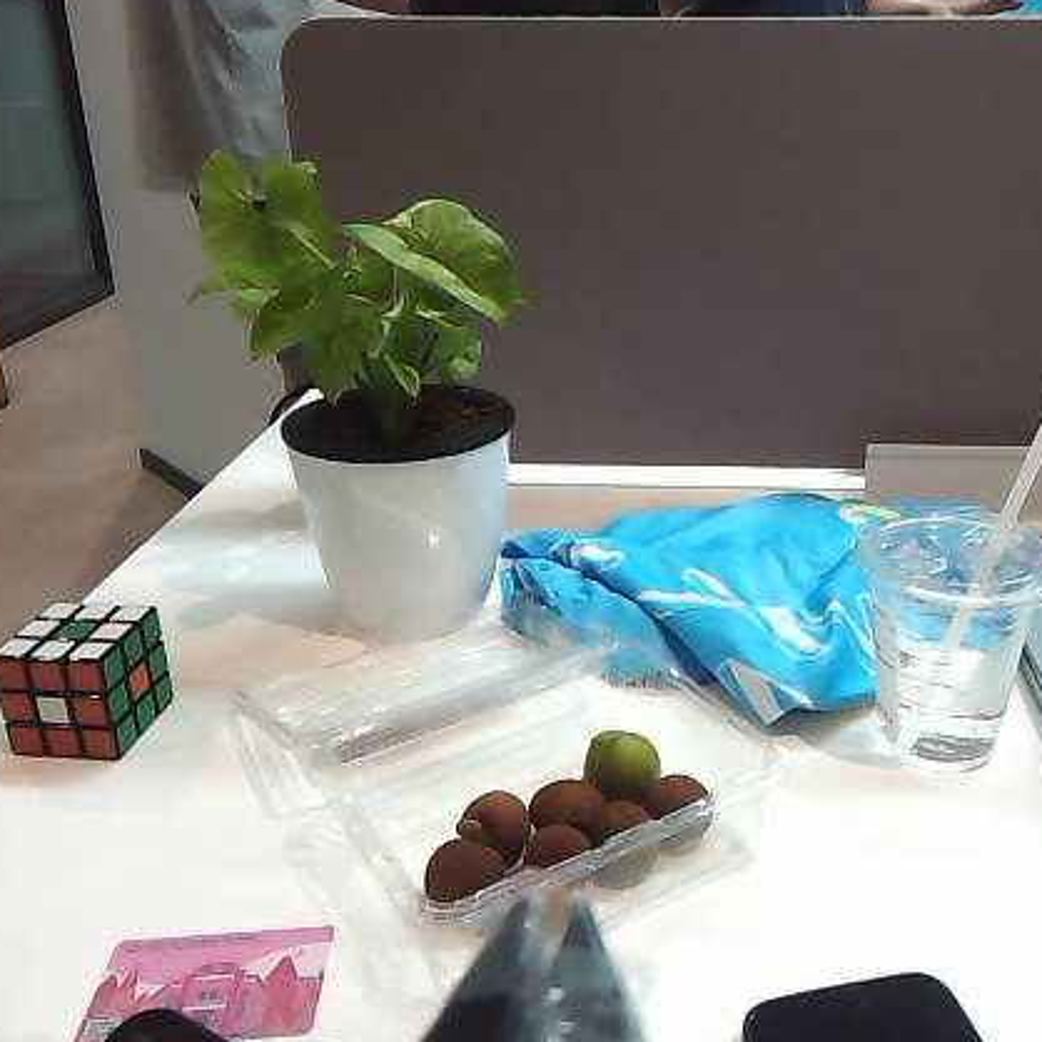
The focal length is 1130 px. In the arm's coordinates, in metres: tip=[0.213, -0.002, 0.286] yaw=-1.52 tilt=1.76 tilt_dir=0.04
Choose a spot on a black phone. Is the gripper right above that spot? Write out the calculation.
Black phone: at (898, 1030)
Going straight down, the gripper lands: below the picture
Offset right in the picture ~ 0.091 m
Offset up in the picture ~ 0.247 m
Picture right, in the arm's axes = (cos(yaw), sin(yaw)) = (cos(-1.52), sin(-1.52)) = (0.051, -0.999)
Picture up, in the arm's axes = (-sin(yaw), cos(yaw)) = (0.999, 0.051)
Move = offset right * picture right + offset up * picture up = 0.091 * (0.051, -0.999) + 0.247 * (0.999, 0.051) = (0.251, -0.078) m
Goal = tip + move = (0.213, -0.002) + (0.251, -0.078) = (0.464, -0.080) m
Distance to move = sqrt(0.251**2 + (-0.078)**2) = 0.263 m
Lined up (within 0.02 m)? 0.263 >= 0.02, so no
